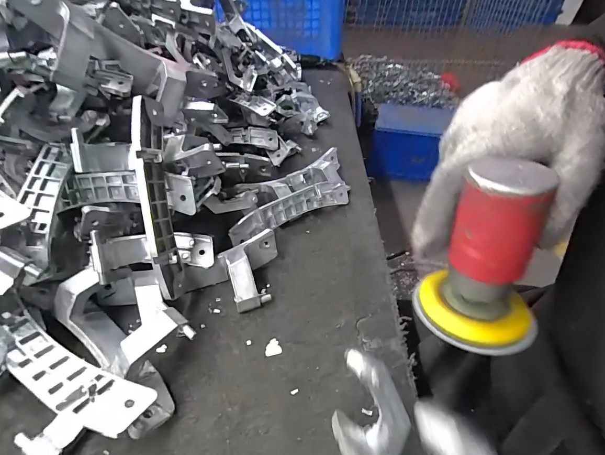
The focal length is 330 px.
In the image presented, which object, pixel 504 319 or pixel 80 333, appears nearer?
pixel 504 319

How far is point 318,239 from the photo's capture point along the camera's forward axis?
35.1cm

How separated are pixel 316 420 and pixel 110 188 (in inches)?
9.40

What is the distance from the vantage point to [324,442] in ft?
0.67

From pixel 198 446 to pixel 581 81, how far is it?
0.33 metres

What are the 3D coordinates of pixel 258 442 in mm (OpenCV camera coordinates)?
(-27, 135, 205)

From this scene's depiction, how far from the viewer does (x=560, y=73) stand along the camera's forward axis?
207 mm

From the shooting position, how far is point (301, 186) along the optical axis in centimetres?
39.8

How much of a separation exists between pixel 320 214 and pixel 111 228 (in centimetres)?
21.0

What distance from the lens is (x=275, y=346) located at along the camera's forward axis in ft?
0.83

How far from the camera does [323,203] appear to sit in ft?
1.24

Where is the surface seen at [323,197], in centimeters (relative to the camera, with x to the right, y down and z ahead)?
(2.4, -3.5, 37.4)

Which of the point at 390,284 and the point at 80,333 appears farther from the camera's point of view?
the point at 390,284

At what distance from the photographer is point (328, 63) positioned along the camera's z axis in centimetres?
83.1

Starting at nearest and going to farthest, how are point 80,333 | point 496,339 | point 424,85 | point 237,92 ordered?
point 496,339 < point 80,333 < point 237,92 < point 424,85

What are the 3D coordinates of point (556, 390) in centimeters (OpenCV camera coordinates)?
(18.8, 12.0, 24.1)

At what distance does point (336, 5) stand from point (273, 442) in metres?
1.25

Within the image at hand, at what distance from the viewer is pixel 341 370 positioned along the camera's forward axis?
0.791 ft

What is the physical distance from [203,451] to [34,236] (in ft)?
0.63

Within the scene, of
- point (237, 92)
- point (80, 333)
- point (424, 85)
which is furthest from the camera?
point (424, 85)

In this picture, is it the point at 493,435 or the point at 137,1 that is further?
the point at 137,1

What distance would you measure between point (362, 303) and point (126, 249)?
20.0cm

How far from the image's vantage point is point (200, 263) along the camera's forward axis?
0.922 feet
